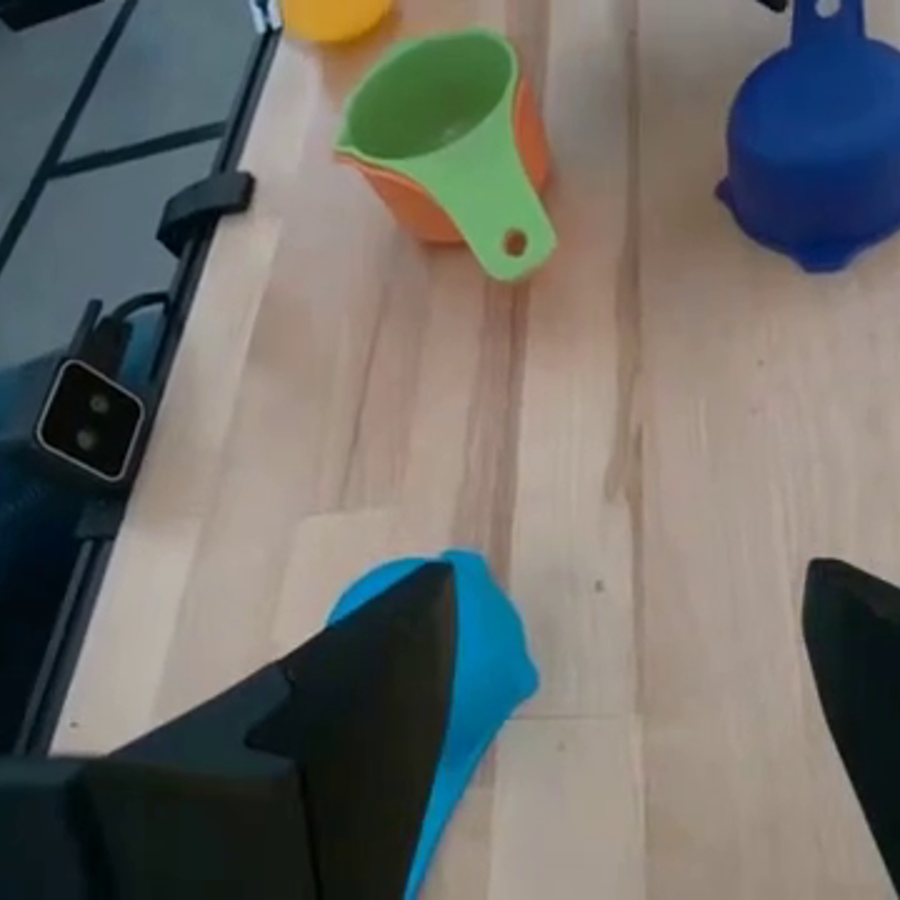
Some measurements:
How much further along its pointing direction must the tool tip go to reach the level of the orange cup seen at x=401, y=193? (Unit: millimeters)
261 mm.

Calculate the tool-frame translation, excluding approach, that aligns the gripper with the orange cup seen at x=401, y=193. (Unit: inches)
2.9 in left, 1.5 in up.

